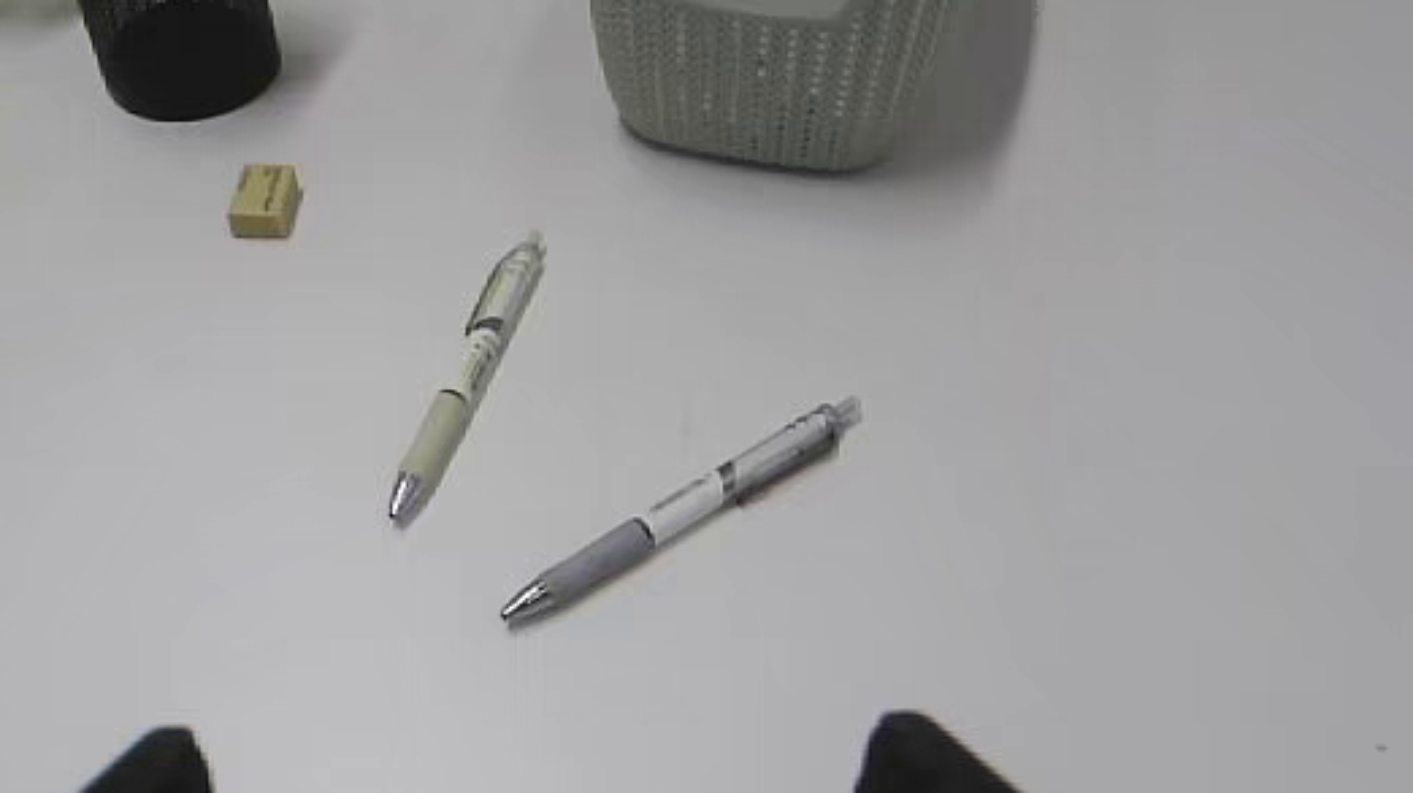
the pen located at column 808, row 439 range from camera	43.0 cm.
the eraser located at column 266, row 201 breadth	2.6 cm.
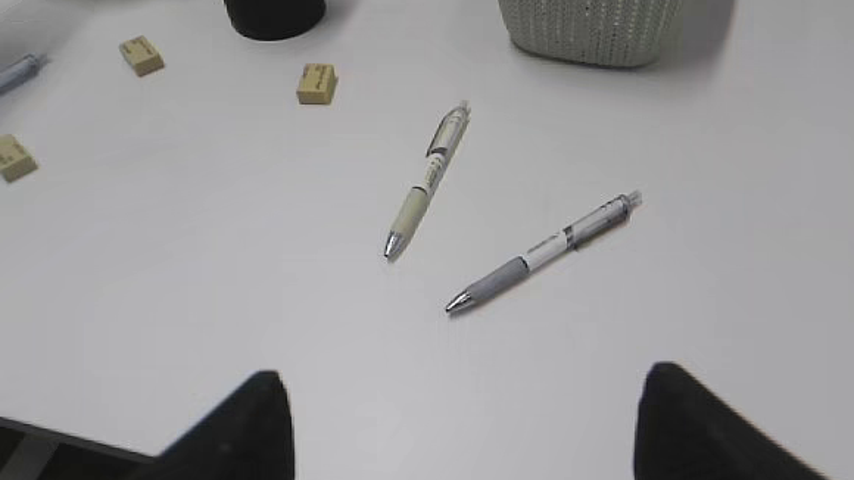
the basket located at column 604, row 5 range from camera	47.7 cm.
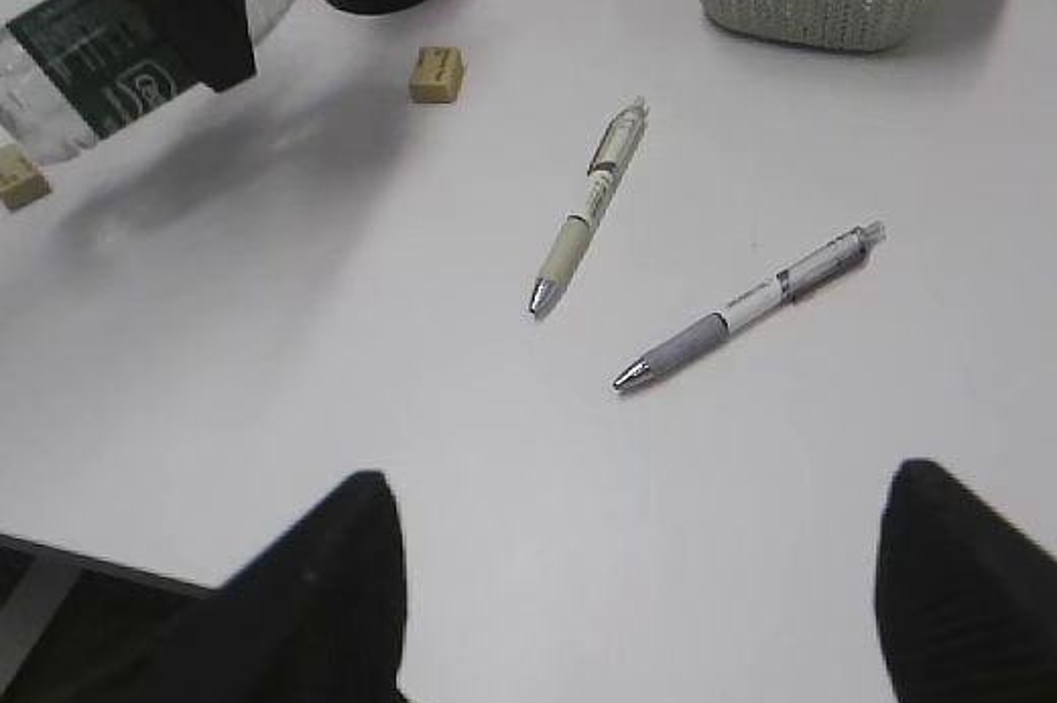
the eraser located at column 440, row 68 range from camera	51.4 cm.
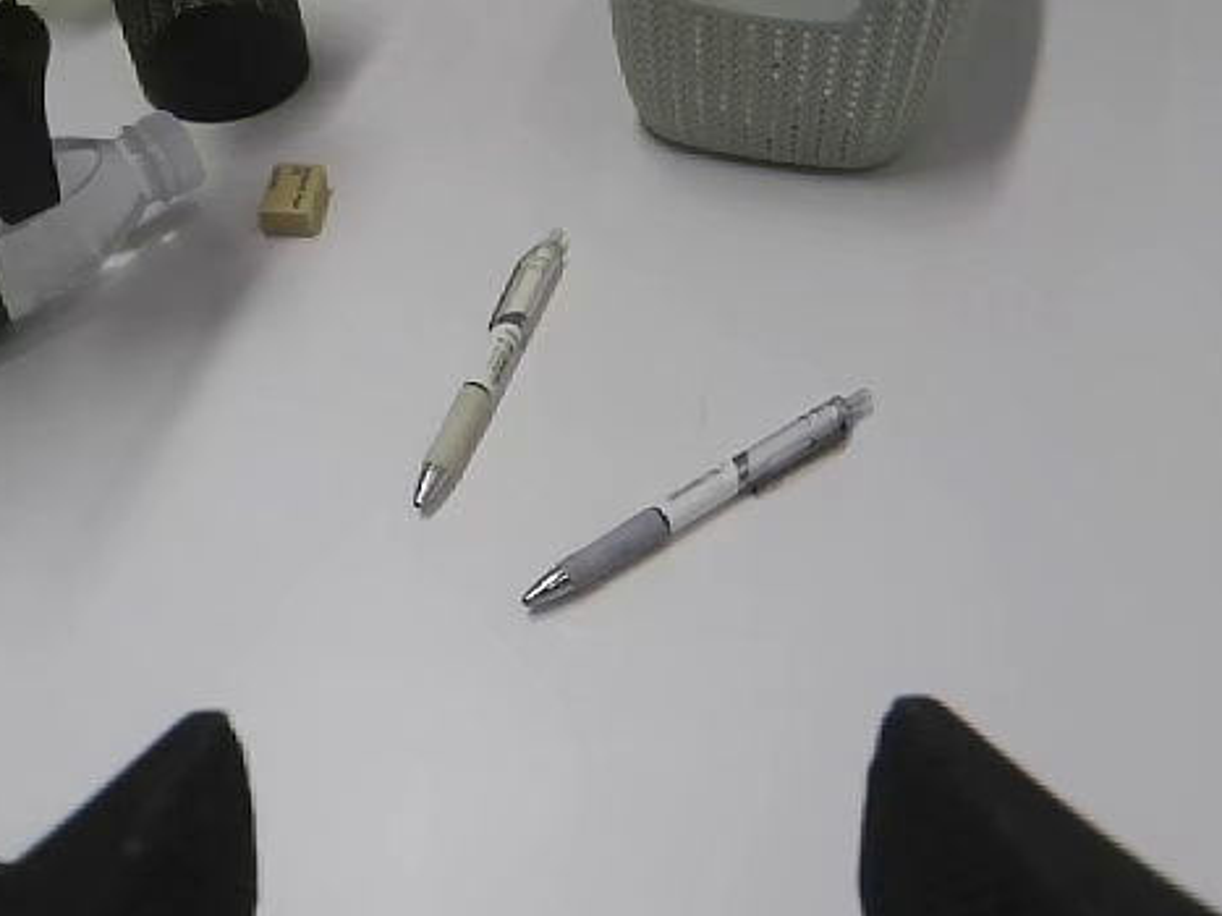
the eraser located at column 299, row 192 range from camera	51.3 cm.
